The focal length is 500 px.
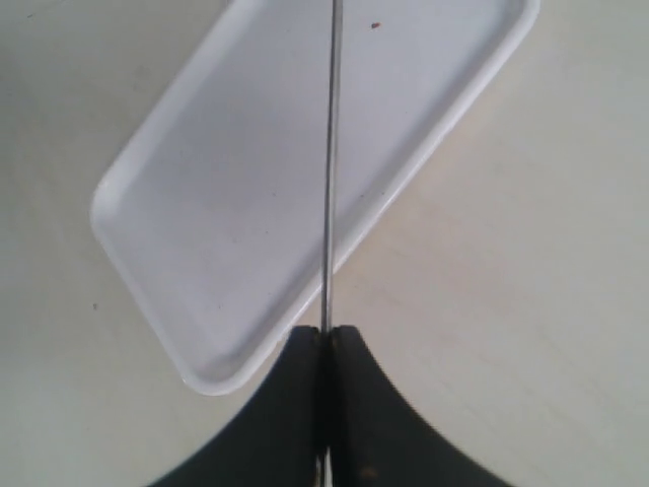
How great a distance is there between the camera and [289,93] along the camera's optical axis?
298mm

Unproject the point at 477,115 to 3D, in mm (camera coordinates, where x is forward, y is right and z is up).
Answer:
(233, 71, 51)

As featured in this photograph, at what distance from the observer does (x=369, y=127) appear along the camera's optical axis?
261mm

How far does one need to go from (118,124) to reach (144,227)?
102 millimetres

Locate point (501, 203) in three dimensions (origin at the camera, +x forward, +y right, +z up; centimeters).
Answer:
(21.5, 7.7, 0.9)

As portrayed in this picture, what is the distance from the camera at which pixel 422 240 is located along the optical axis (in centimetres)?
22.9

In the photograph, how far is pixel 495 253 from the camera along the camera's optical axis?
211mm

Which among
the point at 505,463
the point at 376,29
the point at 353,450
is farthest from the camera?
the point at 376,29

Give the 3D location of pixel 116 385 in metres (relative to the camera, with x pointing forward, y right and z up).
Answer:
(0.305, -0.125, -0.097)

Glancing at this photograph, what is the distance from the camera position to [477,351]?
203 millimetres

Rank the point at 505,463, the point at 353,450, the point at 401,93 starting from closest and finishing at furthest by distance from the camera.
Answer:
1. the point at 353,450
2. the point at 505,463
3. the point at 401,93

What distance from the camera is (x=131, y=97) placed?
1.268 feet

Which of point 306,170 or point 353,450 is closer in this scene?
point 353,450

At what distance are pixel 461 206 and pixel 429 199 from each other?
0.016 metres

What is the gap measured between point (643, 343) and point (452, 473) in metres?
0.148

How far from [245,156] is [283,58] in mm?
66

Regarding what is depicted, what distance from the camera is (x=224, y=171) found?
1.013ft

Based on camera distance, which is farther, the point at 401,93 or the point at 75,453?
the point at 75,453

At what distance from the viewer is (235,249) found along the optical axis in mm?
286

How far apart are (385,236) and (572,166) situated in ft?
0.277

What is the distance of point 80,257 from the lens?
0.361 metres

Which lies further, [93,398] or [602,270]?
[93,398]

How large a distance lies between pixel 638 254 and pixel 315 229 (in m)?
0.141
